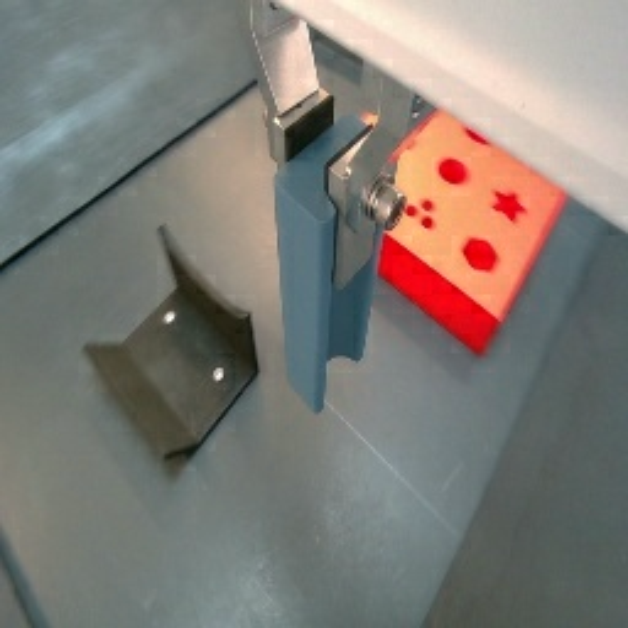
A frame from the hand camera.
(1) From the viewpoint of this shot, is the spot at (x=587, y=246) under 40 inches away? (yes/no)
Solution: Yes.
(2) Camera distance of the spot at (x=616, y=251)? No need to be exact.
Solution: About 16 inches.
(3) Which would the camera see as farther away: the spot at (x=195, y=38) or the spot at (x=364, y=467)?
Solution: The spot at (x=195, y=38).
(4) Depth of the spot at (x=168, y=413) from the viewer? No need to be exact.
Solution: About 14 inches.
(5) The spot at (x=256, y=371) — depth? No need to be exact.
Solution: About 15 inches.
